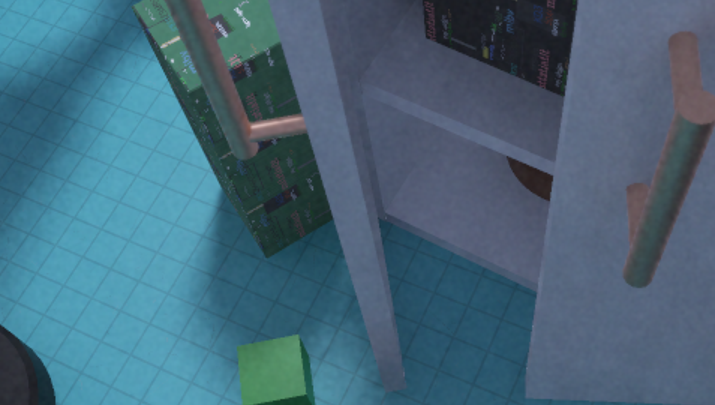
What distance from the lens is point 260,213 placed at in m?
0.587

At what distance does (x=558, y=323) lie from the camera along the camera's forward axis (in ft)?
1.479

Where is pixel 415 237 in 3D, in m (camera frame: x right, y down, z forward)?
(0.041, 0.024, 0.630)

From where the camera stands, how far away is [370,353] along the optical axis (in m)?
0.593

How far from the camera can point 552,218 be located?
0.357 metres

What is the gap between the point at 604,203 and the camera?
343 mm

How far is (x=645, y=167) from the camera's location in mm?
318

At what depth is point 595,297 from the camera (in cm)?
42.0

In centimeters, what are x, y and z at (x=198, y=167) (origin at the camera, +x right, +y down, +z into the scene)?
(-11.7, -2.6, 68.0)

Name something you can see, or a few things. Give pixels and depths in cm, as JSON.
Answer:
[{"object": "cube", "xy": [276, 378], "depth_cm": 55.1}]

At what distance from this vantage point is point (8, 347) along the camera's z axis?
23.11 inches
